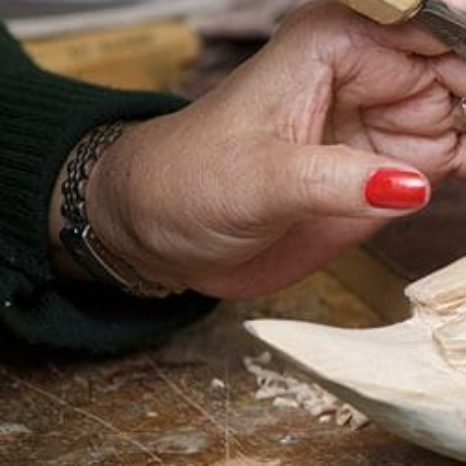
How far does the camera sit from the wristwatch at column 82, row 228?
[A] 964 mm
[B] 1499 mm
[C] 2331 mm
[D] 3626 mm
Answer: A
